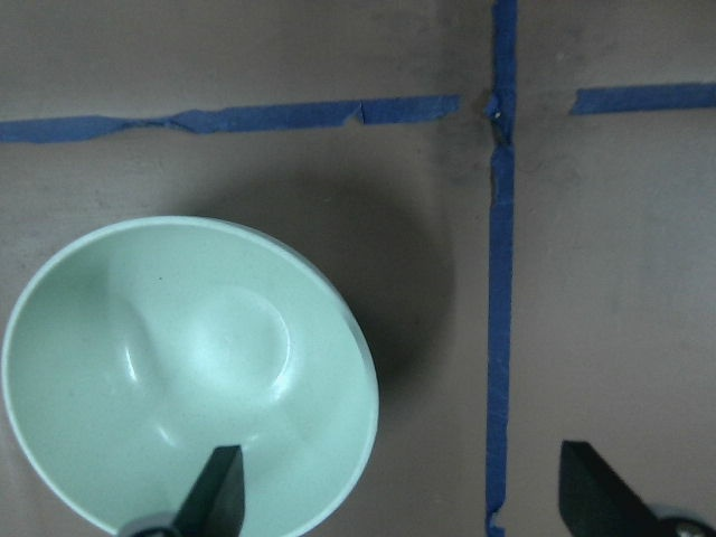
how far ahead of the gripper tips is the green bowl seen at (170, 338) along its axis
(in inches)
That'd be 3.0 inches.
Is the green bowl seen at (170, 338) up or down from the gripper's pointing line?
It's up.
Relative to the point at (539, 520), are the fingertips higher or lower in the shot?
The fingertips are higher in the shot.
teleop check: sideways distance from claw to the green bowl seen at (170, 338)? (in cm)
Best guess: 9.8 centimetres left.
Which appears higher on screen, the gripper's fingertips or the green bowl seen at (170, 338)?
In the shot, the green bowl seen at (170, 338) appears higher than the gripper's fingertips.
